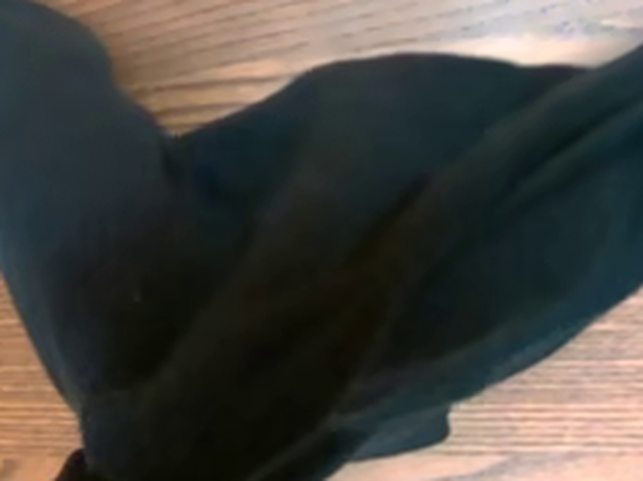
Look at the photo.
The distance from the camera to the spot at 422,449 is thirty-eight centimetres.
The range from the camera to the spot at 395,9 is thirty-six centimetres.
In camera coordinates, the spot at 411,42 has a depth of thirty-six centimetres.
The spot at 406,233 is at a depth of thirty-three centimetres.
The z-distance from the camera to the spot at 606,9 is thirty-five centimetres.
